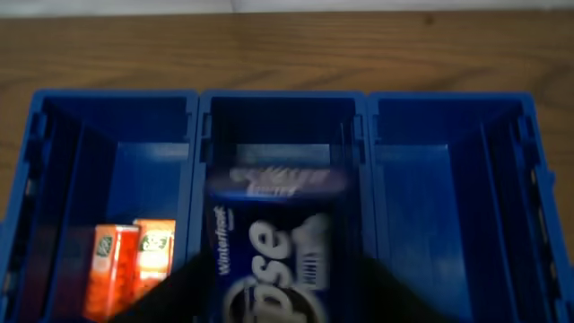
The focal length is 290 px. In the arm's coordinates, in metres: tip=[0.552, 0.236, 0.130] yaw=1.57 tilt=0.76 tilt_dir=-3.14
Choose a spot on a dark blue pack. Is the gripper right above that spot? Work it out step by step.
Dark blue pack: pixel (279, 260)
Going straight down, the gripper lands at: (286, 254)
Gap right in the image: about -0.002 m
Gap up in the image: about 0.000 m
Image right, in the arm's axes = (cos(yaw), sin(yaw)) = (cos(1.57), sin(1.57)) = (0.001, 1.000)
Image up, in the arm's axes = (-sin(yaw), cos(yaw)) = (-1.000, 0.001)
Move = gap right * image right + gap up * image up = -0.002 * (0.001, 1.000) + 0.000 * (-1.000, 0.001) = (0.000, -0.002) m
Goal = tip + move = (0.552, 0.236) + (0.000, -0.002) = (0.552, 0.234) m
Length of the move = sqrt(0.000^2 + (-0.002)^2) = 0.002 m
Lined up (within 0.02 m)? 0.002 < 0.02, so yes
